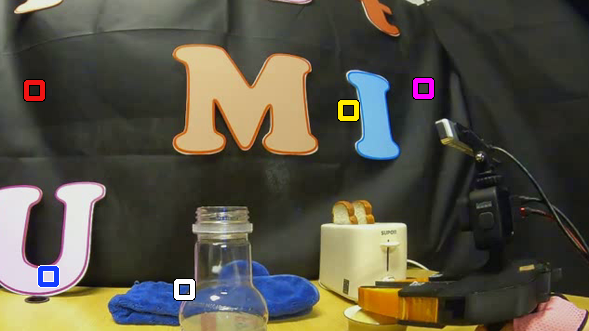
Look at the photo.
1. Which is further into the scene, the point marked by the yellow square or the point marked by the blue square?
the point marked by the yellow square
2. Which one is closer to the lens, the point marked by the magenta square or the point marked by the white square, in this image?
the point marked by the white square
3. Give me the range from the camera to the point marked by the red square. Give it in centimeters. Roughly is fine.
51 cm
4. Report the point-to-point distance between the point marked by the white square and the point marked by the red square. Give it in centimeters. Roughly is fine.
65 cm
